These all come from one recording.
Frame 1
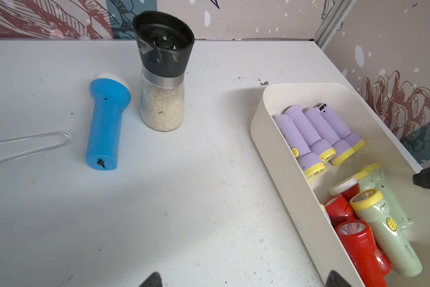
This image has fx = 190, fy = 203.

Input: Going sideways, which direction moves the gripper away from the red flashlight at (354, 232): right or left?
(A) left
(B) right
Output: (A)
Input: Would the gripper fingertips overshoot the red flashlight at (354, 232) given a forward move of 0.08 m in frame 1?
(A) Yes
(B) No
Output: (B)
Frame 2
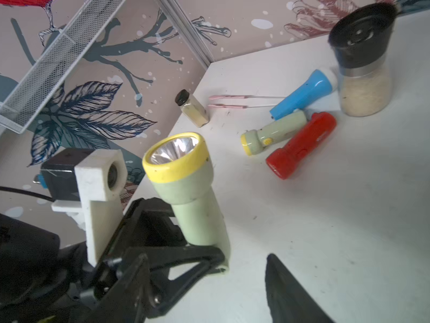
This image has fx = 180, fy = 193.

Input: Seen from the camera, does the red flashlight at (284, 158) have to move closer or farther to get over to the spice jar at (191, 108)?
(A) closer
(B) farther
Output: (B)
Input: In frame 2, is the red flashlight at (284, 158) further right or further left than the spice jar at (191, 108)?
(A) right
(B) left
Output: (A)
